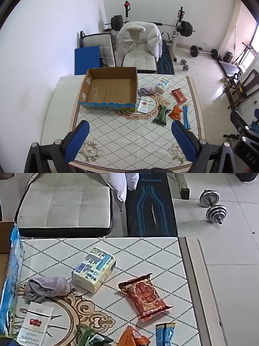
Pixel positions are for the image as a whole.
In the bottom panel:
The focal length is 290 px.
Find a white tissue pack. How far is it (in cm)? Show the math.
Pixel: (94, 270)
Edge pixels: (79, 287), (107, 253)
Apparent size = √((107 − 79)² + (287 − 253)²) = 44 px
Physical size ≈ 10.2 cm
Distance = focal length × physical size / apparent size = 290 × 10.2 / 44 = 67.2 cm
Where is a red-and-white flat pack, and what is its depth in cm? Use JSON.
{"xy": [36, 322], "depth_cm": 57.5}
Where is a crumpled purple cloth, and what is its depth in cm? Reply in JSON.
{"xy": [50, 287], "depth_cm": 60.7}
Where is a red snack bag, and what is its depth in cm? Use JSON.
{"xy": [145, 298], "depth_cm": 62.9}
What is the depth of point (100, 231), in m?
1.20
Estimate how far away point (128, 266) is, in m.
0.70
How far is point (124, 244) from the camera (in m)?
0.75
